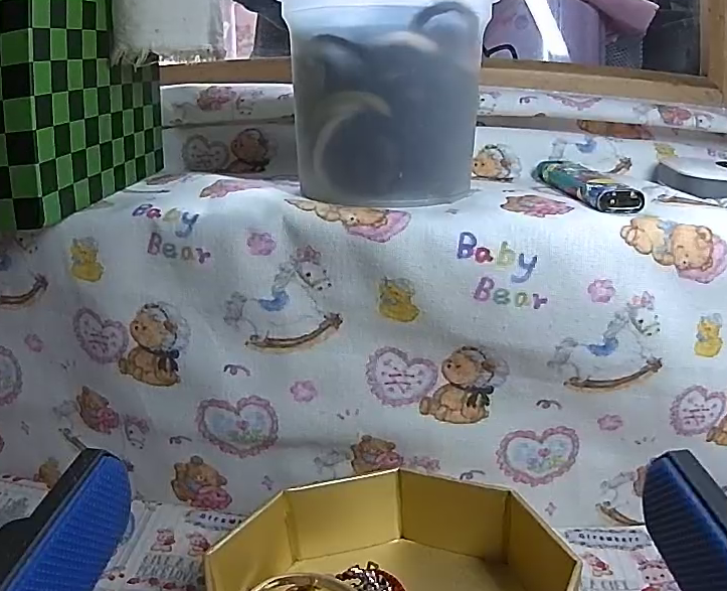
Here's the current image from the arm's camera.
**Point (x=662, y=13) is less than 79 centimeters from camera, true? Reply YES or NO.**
YES

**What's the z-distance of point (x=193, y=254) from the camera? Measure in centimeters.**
24.0

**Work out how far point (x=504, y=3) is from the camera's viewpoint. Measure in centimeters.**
38.2

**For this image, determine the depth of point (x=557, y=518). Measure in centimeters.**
26.8

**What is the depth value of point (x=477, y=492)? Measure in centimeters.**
23.3

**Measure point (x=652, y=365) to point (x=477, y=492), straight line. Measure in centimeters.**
8.8

